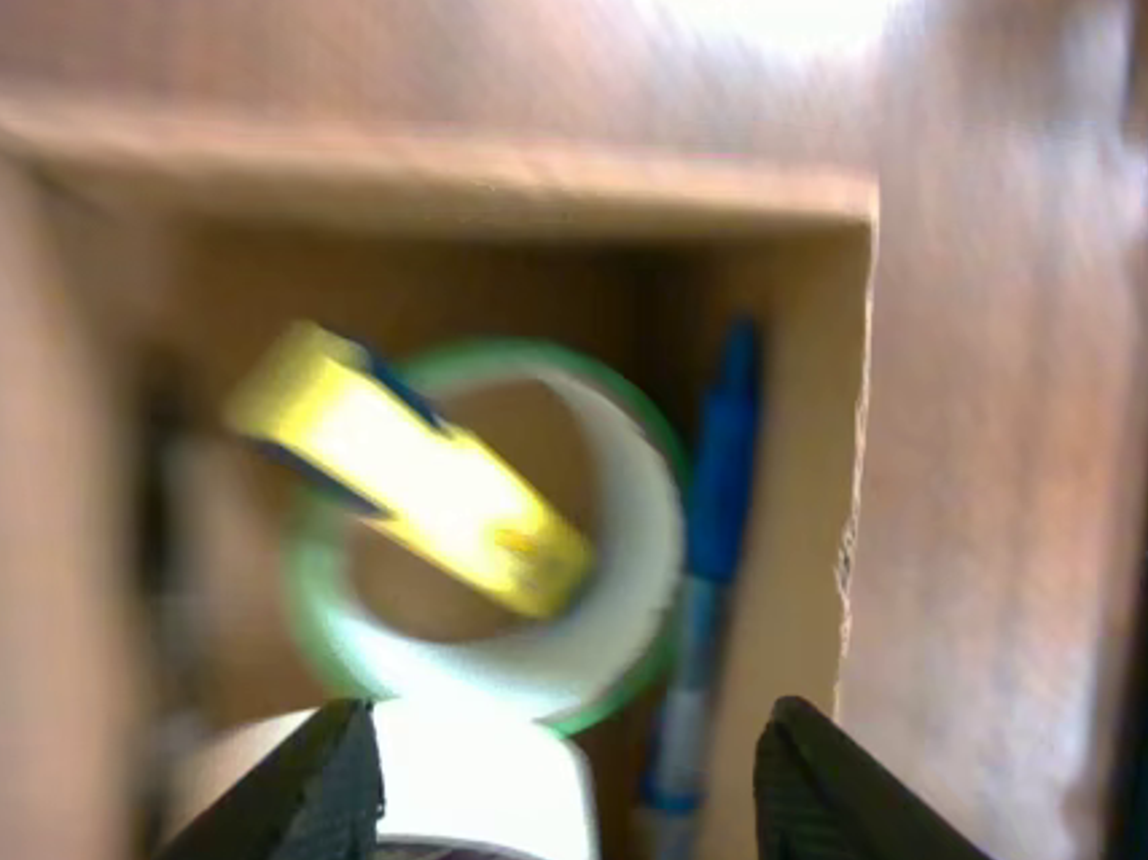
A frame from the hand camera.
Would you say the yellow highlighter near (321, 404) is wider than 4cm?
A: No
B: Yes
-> A
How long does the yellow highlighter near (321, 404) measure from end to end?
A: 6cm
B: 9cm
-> B
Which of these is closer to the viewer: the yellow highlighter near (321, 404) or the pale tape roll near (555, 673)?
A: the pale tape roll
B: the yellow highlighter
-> B
